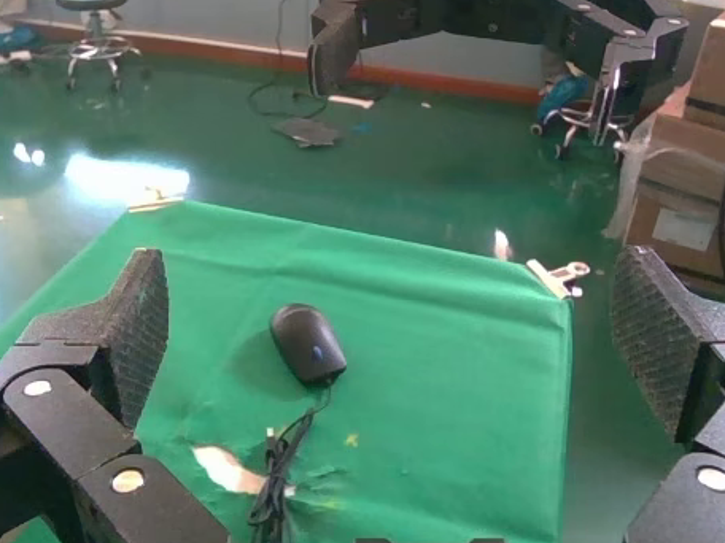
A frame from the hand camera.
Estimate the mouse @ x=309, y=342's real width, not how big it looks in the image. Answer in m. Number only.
0.059
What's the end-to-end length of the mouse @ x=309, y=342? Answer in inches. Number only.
3.7
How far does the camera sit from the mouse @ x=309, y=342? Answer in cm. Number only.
69.7
